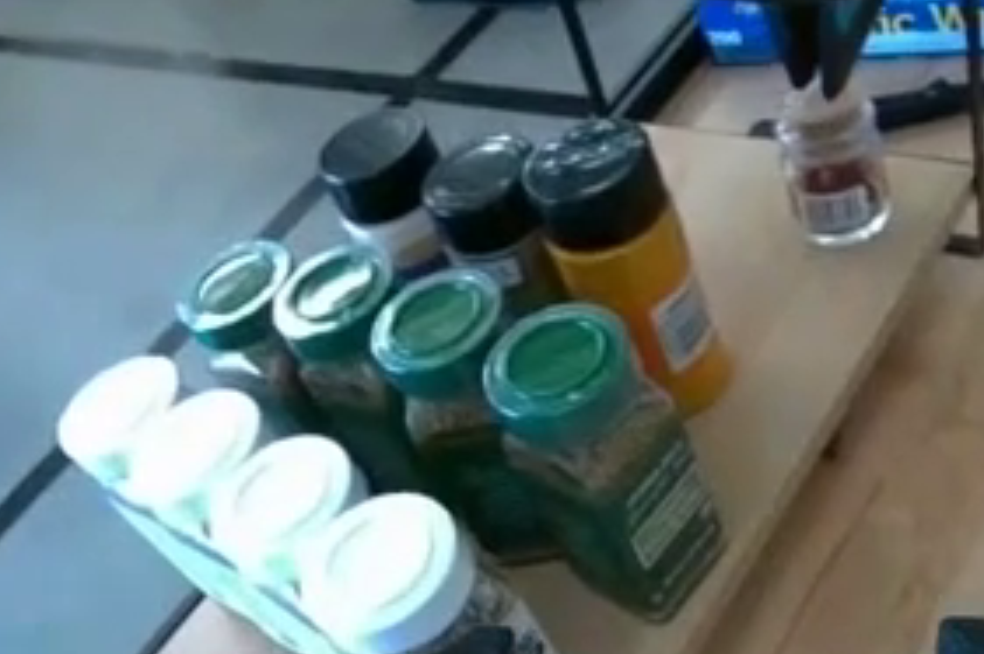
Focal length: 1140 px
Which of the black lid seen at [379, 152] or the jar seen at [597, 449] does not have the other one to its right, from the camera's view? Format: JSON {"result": "the jar"}
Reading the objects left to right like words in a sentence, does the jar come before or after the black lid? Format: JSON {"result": "after"}
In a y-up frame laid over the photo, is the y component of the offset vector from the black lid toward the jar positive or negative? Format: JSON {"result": "negative"}
